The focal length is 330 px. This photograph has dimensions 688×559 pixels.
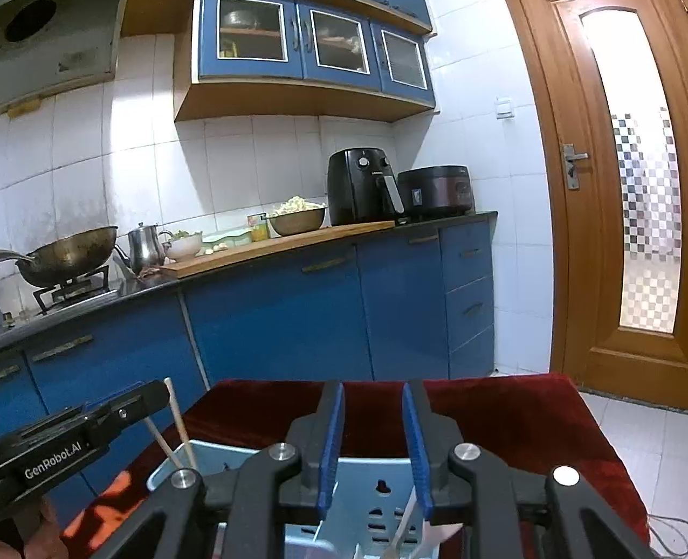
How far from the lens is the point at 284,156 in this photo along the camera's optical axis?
128.0cm

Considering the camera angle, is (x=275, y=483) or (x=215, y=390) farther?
(x=215, y=390)

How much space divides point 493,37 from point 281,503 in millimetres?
1636

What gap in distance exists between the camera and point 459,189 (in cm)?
125.2

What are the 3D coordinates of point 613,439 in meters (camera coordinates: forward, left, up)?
(0.789, -0.964, -0.559)

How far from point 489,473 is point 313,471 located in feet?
0.140

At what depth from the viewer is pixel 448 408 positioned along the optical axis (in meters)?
0.373

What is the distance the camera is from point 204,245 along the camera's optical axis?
3.222ft

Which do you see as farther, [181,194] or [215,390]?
[181,194]

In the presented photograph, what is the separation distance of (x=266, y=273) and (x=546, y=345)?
48.09 inches

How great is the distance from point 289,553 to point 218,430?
313 mm

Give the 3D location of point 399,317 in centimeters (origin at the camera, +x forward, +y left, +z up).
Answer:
(101.2, -17.1, -11.7)

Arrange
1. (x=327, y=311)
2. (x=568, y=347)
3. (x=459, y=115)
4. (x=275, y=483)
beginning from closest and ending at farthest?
(x=275, y=483) → (x=327, y=311) → (x=568, y=347) → (x=459, y=115)

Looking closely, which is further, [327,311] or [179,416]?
[327,311]

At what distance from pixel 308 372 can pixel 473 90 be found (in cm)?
133.3

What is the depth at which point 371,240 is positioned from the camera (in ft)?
3.016

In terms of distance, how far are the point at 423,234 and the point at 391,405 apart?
74.3 cm

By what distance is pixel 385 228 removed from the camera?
908mm

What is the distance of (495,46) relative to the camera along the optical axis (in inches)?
41.91

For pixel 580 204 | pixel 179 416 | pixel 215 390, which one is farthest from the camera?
pixel 580 204

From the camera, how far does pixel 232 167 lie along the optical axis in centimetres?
115.5

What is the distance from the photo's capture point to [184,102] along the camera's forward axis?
86.8 centimetres

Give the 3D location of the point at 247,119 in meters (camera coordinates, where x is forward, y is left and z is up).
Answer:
(1.167, 0.390, 0.634)
